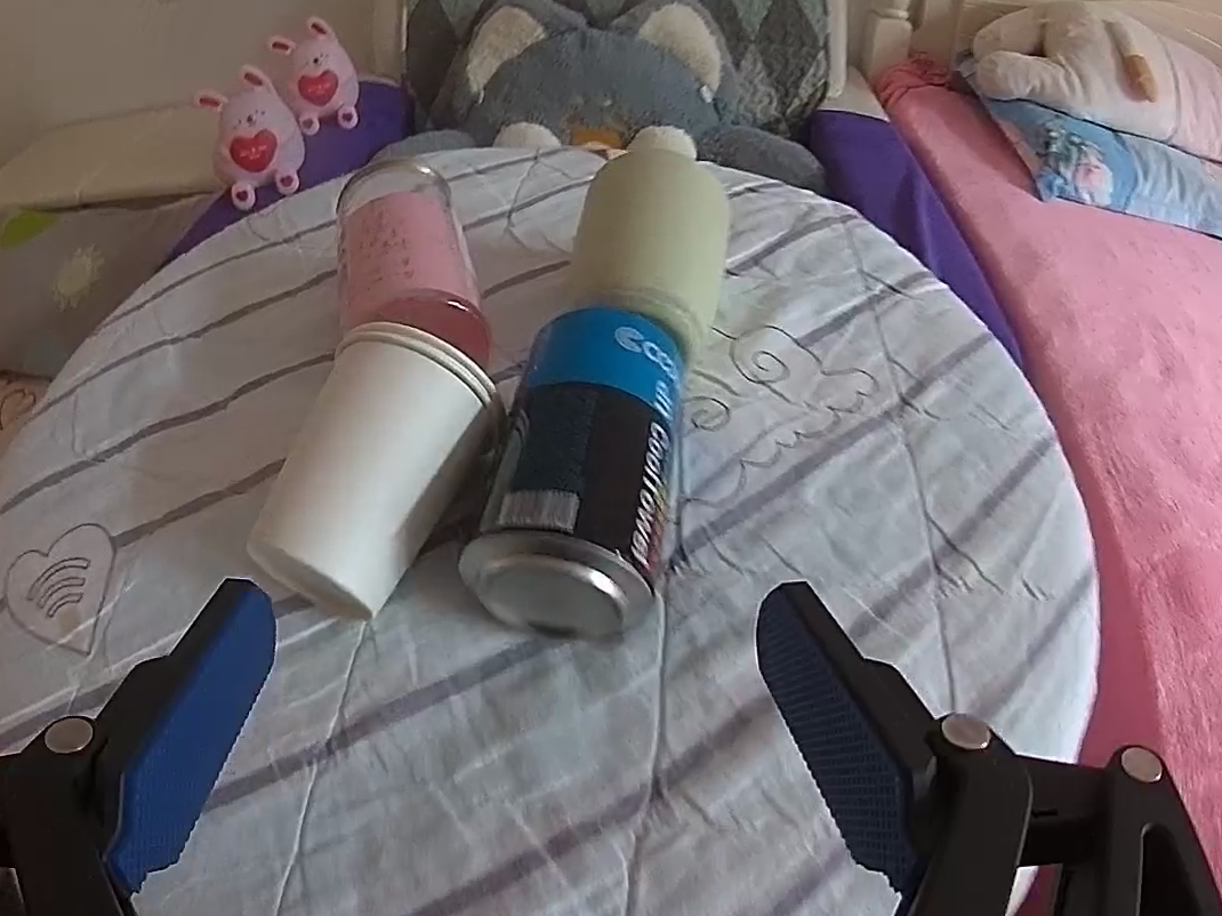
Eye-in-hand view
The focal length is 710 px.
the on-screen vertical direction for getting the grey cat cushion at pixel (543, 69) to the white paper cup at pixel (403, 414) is down
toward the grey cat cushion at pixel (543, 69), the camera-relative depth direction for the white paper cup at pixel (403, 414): farther
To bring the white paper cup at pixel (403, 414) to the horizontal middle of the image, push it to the right.
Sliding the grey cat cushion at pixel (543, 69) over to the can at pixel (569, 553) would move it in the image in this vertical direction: down.
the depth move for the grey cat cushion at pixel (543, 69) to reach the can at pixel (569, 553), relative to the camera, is closer
